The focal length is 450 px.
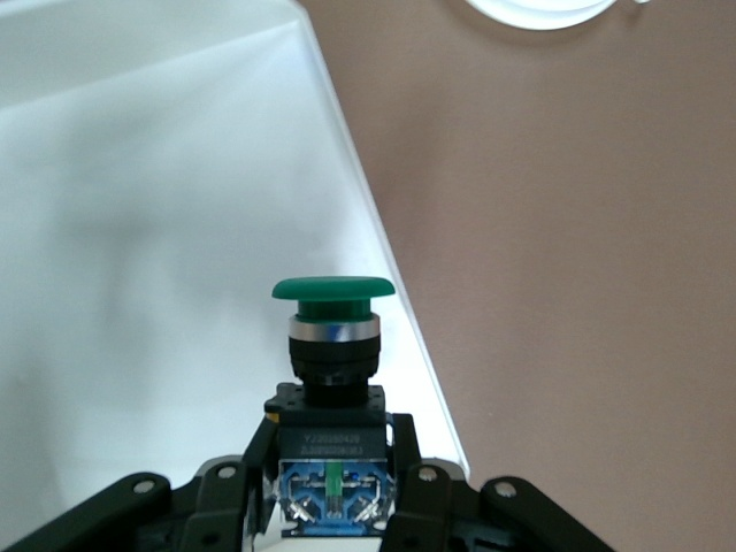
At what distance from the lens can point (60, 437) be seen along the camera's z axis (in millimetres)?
224

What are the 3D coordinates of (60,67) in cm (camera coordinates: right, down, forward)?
(-15.0, -10.2, 21.3)

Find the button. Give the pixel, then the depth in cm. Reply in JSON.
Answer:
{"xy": [331, 367], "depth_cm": 12.7}

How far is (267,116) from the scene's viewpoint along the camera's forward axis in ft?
0.762

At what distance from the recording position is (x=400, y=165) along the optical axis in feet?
0.966

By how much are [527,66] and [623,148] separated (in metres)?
0.089

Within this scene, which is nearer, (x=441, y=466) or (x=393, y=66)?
(x=441, y=466)

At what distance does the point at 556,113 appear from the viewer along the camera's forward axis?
304 millimetres

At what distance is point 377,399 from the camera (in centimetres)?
13.6

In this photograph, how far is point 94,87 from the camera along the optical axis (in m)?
0.223

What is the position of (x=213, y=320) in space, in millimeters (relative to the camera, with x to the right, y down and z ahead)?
(-82, 22, 230)

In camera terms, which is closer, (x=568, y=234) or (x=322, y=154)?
(x=322, y=154)

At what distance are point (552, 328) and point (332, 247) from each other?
0.171m

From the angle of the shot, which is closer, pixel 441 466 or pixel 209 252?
pixel 441 466

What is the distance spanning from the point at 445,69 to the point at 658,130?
15.9 centimetres

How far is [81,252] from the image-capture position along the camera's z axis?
224 mm

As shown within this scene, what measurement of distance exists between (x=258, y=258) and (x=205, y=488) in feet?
0.451

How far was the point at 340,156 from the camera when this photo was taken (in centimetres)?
23.8
